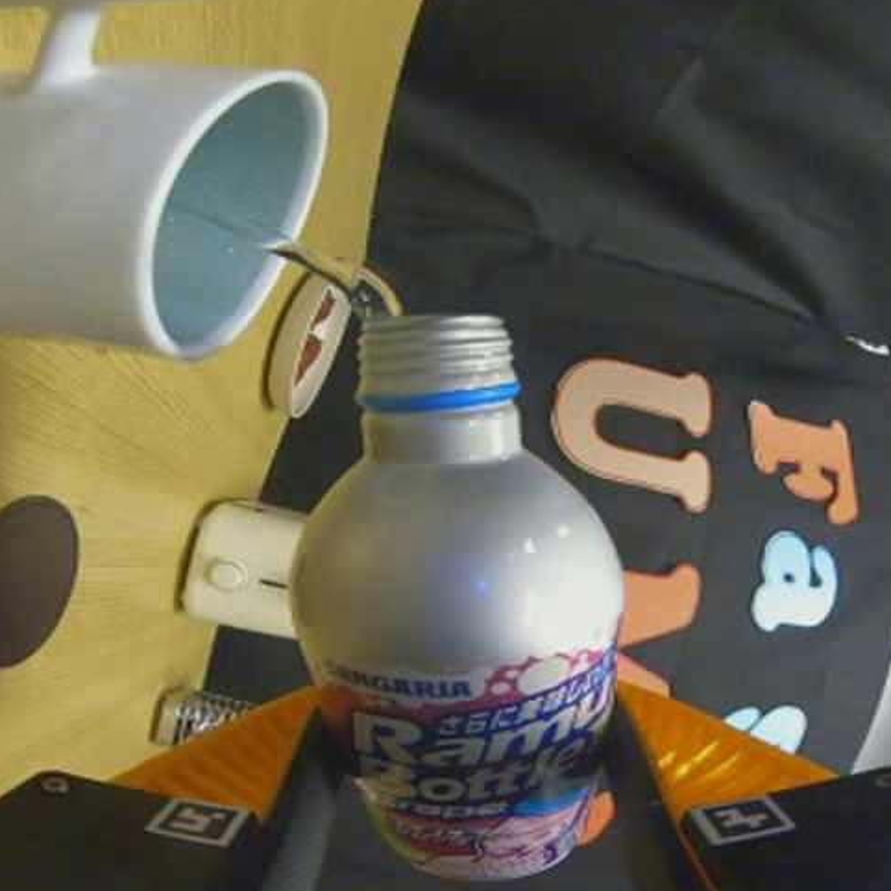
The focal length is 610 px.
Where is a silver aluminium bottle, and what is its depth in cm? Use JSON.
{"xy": [451, 566], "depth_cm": 9.3}
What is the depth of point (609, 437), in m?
1.023
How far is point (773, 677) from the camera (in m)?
0.952
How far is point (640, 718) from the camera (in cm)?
11.6
